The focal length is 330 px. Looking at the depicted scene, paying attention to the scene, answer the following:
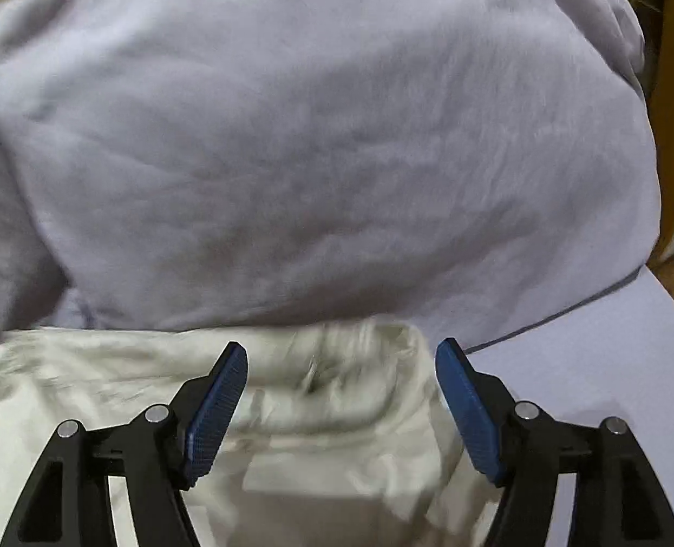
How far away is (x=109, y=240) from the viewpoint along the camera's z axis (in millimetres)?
162

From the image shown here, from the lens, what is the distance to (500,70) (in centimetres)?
12.5

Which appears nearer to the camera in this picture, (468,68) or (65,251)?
(468,68)

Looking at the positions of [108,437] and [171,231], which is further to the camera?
[171,231]

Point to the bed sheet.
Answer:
(640, 373)

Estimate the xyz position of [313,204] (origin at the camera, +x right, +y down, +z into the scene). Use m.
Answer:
(-0.011, -0.033, 0.153)

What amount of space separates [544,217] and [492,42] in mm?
112

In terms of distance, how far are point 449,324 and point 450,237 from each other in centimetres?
6.8

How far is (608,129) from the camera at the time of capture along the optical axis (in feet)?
0.512

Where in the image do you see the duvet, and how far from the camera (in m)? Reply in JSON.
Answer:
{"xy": [288, 136], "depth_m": 0.130}

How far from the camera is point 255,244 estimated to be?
0.541 ft

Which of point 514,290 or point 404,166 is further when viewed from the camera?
point 514,290

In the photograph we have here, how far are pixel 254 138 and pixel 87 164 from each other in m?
0.094

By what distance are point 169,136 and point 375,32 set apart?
0.102m

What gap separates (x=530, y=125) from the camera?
143 millimetres

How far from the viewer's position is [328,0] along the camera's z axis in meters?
0.107

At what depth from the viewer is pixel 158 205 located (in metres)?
0.147

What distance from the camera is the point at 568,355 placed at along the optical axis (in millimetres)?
204

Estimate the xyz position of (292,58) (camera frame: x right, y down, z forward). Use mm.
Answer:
(-19, -89, 114)
